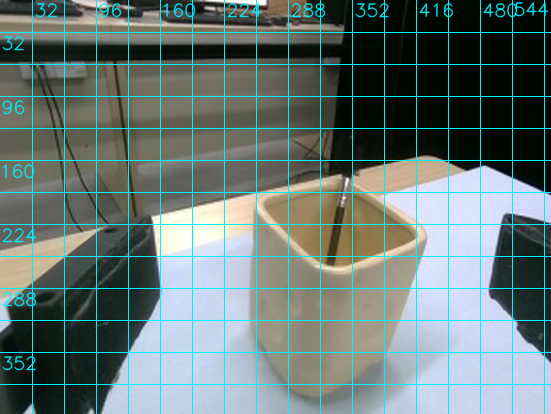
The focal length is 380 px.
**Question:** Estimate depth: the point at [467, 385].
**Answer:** 0.248 metres, roughly.

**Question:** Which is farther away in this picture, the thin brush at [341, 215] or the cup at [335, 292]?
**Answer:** The thin brush, it's more distant.

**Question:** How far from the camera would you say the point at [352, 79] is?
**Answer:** I'd say 1.329 metres.

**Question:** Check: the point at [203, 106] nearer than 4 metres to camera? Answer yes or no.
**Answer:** yes

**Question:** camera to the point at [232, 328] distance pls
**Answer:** 0.277 metres.

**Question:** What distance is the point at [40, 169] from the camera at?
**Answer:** The depth is 1.235 metres.

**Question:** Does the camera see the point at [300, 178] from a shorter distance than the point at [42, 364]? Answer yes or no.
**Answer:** no

